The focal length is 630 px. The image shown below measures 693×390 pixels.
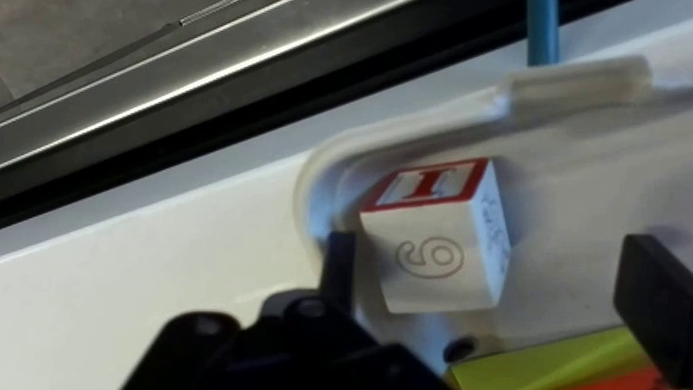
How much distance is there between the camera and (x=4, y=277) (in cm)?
25.8

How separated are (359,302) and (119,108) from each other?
15.6 centimetres

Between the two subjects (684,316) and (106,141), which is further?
(106,141)

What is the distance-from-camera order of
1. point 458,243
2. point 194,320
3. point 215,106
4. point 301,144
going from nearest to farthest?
point 194,320, point 458,243, point 301,144, point 215,106

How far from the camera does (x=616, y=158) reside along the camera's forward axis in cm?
17.0

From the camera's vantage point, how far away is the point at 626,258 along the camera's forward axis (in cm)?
15.6

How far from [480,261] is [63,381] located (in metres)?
0.212

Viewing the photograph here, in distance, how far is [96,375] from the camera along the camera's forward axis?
0.903 ft

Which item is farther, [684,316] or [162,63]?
[162,63]

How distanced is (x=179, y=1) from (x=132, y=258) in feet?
3.137

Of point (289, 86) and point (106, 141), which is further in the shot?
point (106, 141)

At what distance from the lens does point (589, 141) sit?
16.9 cm

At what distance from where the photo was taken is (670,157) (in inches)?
6.61

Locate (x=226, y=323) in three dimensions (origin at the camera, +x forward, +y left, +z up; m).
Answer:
(0.115, 0.022, -0.023)

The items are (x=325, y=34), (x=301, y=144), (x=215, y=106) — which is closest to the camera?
(x=301, y=144)

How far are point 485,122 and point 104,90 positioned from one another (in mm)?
177

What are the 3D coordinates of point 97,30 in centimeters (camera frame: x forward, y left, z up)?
(116.1, 44.8, 29.7)

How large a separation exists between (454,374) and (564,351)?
0.035 m

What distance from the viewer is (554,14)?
0.172 metres

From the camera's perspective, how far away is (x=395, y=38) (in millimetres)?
237

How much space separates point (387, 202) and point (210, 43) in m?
0.126

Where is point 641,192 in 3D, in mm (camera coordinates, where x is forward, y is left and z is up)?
(172, -82, 1)

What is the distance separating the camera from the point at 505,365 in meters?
0.196
